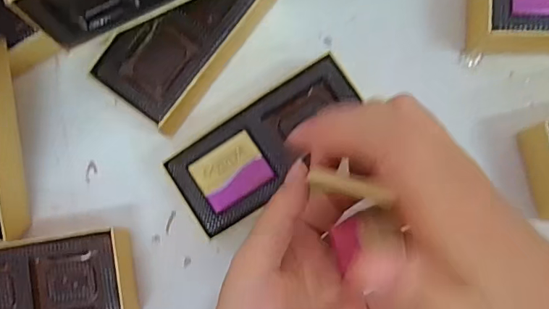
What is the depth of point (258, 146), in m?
0.249
